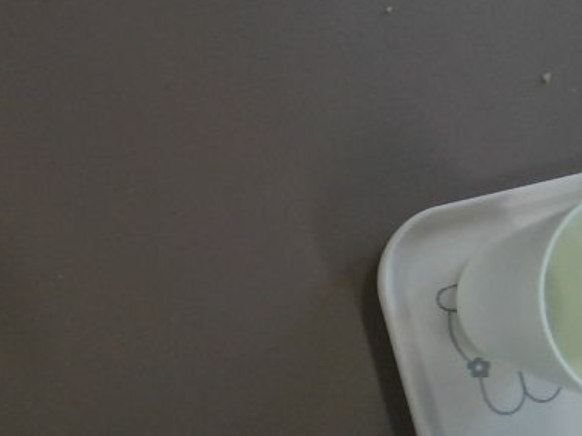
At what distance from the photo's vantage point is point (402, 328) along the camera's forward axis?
1.026 feet

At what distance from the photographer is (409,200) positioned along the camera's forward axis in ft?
1.073

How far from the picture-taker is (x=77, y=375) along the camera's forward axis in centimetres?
28.3

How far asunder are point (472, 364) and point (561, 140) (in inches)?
4.59

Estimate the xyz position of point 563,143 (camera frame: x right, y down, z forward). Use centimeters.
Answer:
(12.9, -3.5, 34.9)

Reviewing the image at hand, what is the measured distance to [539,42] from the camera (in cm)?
35.3

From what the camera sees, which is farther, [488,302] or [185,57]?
[185,57]

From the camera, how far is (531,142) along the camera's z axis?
13.59 inches

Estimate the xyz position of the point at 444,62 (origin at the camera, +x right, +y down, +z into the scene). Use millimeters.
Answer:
(71, -73, 340)

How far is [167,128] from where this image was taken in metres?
0.305

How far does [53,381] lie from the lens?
28.0cm

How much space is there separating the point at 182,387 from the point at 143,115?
0.119 m

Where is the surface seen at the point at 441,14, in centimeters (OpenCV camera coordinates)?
(7.0, -9.6, 34.3)

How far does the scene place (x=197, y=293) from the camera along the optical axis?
299mm

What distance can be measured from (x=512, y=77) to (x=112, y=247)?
0.204 meters

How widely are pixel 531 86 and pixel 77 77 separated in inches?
8.34

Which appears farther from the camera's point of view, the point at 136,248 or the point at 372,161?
the point at 372,161

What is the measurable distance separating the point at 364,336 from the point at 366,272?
28 millimetres

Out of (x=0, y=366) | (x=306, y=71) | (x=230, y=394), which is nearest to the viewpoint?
(x=0, y=366)

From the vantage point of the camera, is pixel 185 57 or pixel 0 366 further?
pixel 185 57

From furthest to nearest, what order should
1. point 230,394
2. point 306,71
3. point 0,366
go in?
point 306,71 → point 230,394 → point 0,366

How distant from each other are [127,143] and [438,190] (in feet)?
0.470

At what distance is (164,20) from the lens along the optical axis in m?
0.311
